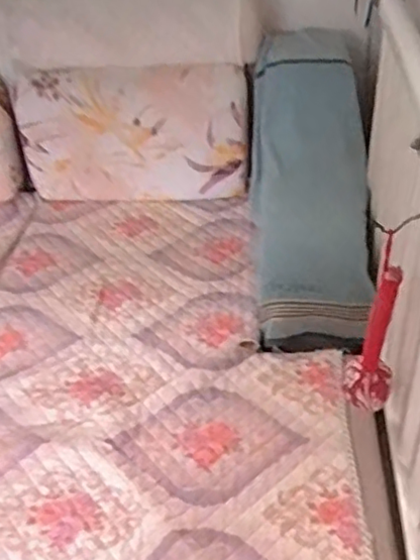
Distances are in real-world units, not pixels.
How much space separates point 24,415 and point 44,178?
65.4 centimetres

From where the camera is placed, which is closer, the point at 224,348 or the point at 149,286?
the point at 224,348

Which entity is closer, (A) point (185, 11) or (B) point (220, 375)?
(B) point (220, 375)

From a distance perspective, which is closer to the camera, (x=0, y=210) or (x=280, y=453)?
(x=280, y=453)

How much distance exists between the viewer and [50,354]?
1222mm

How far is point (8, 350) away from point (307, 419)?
1.965 ft

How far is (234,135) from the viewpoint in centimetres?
148.4

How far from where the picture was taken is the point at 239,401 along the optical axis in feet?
3.66

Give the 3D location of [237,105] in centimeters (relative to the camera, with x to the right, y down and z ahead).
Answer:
(6.5, -40.8, 145.2)

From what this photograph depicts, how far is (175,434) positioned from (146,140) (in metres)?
0.73

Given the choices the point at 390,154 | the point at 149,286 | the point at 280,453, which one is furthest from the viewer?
the point at 149,286

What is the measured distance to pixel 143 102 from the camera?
4.801 ft

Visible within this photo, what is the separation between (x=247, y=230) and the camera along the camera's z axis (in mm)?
1450

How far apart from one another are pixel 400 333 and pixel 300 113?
0.54 meters

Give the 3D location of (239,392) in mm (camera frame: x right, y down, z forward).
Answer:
(54, 203, 1132)

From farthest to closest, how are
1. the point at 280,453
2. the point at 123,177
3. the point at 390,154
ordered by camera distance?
the point at 123,177 → the point at 390,154 → the point at 280,453

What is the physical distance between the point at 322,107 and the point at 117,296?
579mm

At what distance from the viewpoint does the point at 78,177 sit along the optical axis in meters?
1.52

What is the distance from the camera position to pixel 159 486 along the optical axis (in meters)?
1.00

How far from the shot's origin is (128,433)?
1.08 meters

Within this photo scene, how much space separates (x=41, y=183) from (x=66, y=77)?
270 mm

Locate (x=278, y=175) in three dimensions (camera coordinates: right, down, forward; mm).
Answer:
(141, -217, 1283)

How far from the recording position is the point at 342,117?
1.21 meters
